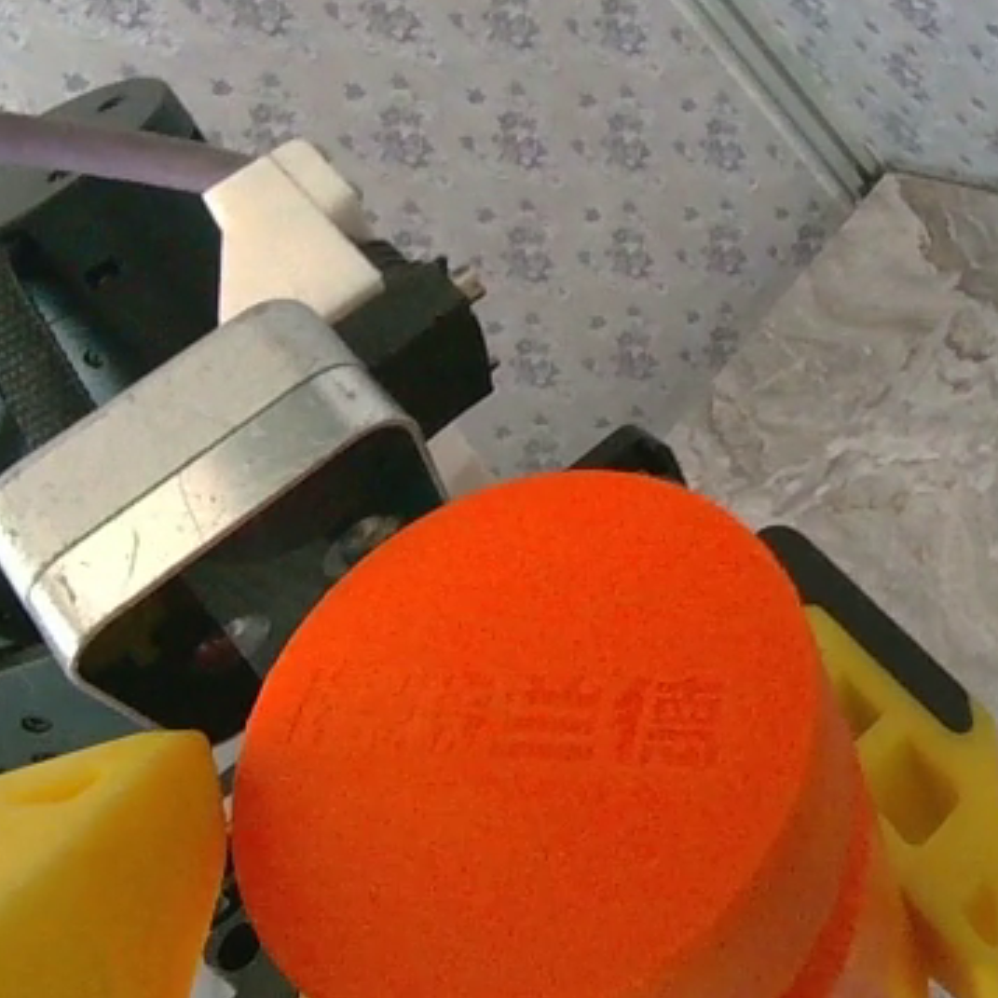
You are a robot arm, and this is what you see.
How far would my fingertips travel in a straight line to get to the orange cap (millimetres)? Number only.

14

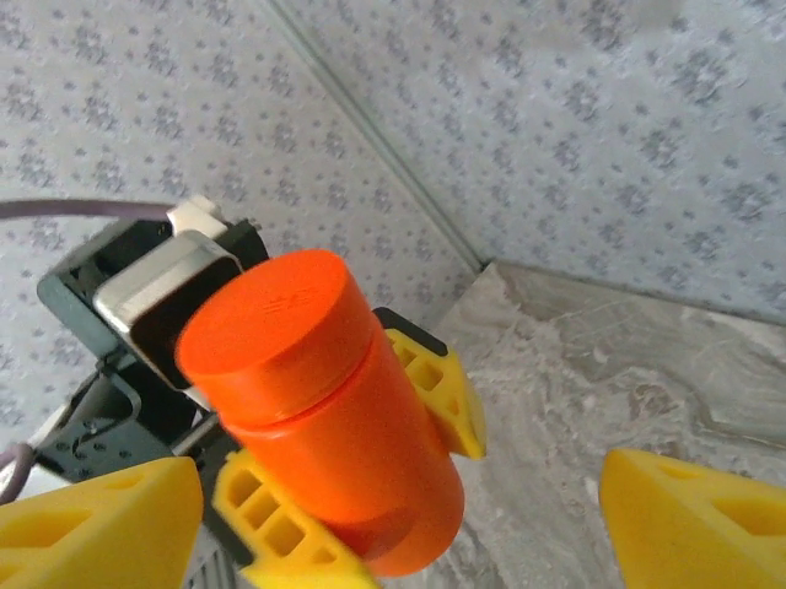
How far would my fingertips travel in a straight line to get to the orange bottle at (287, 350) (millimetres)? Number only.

37

